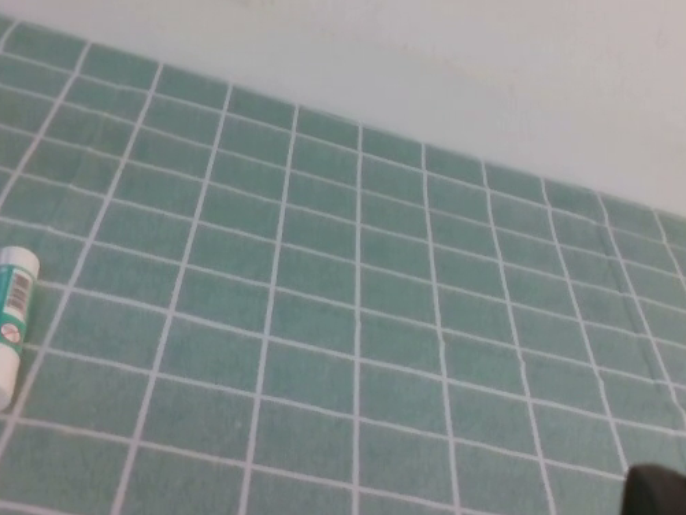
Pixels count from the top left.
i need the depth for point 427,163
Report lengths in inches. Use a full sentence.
Looking through the camera, point 427,163 is about 24.3 in away.
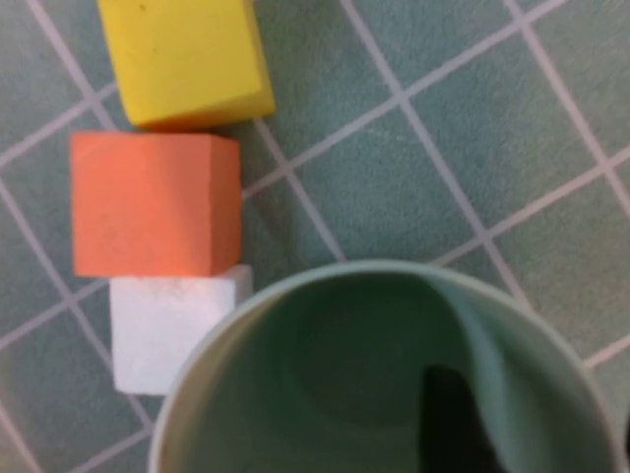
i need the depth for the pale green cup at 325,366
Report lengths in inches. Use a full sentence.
Looking through the camera, the pale green cup at 325,366 is about 7.8 in away.
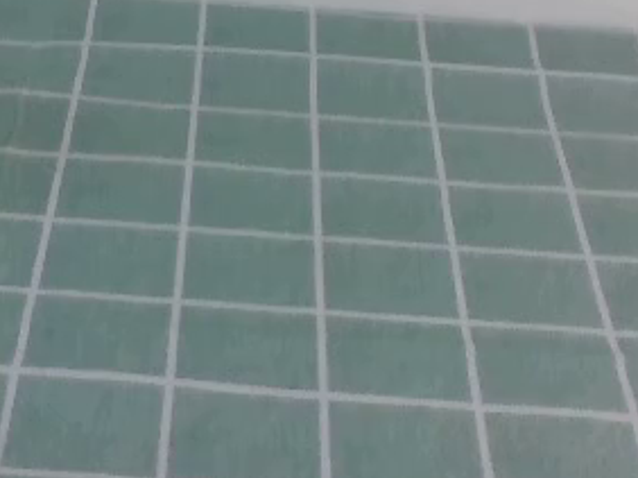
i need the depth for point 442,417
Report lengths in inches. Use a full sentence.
Looking through the camera, point 442,417 is about 17.3 in away.
